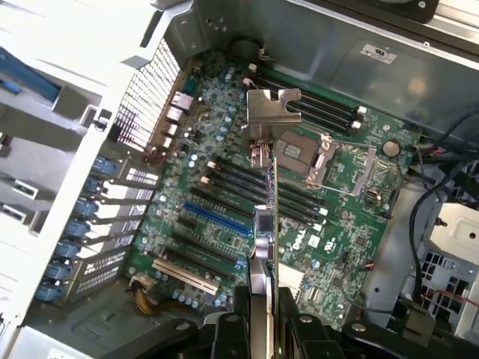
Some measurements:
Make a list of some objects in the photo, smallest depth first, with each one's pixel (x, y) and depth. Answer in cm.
- black cable: [474, 111], 28.6 cm
- black cable: [233, 41], 35.3 cm
- green motherboard: [195, 238], 37.6 cm

